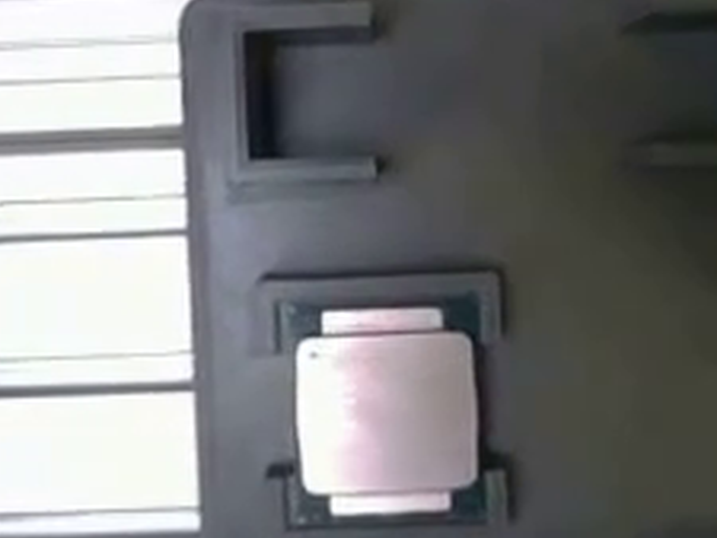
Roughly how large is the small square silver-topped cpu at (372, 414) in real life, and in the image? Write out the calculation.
Actual size ≈ 4.1 cm
Opposite edges: (297, 417), (475, 412)
Size in pixels = √((475 − 297)² + (417 − 412)²) = 178 px
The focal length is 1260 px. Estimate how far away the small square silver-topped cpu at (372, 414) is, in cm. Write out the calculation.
Depth = focal length × actual size ÷ size in pixels = 1260 × 4.1 ÷ 178 = 29.0 cm
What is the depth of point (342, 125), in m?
0.305
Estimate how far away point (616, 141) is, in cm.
30.3
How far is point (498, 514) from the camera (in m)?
0.295
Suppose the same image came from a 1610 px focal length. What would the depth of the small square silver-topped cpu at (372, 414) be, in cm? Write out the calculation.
Depth = focal length × actual size ÷ size in pixels = 1610 × 4.1 ÷ 178 = 37.1 cm
